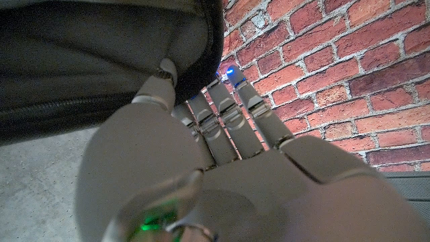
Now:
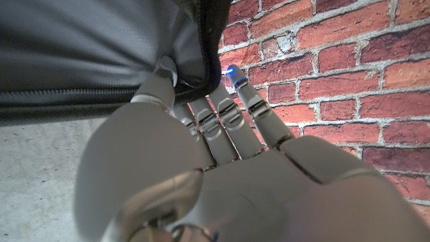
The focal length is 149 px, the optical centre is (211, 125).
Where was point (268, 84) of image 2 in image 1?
[256, 59]
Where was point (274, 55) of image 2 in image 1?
[253, 34]
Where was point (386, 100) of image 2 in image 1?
[356, 36]
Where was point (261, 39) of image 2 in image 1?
[238, 24]
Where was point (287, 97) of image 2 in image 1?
[275, 64]
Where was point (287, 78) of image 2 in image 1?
[270, 48]
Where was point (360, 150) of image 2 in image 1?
[347, 84]
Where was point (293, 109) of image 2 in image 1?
[283, 72]
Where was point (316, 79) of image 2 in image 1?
[294, 40]
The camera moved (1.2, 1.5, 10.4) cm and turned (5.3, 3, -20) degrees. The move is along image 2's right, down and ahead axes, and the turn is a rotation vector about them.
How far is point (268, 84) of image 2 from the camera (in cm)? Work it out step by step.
In image 1: (256, 59)
Lens distortion: small, but non-square pixels can throw off triangulation
Depth: about 50.5 cm
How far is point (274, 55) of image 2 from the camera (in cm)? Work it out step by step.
In image 1: (253, 34)
Lens distortion: small, but non-square pixels can throw off triangulation
Depth: about 47.7 cm
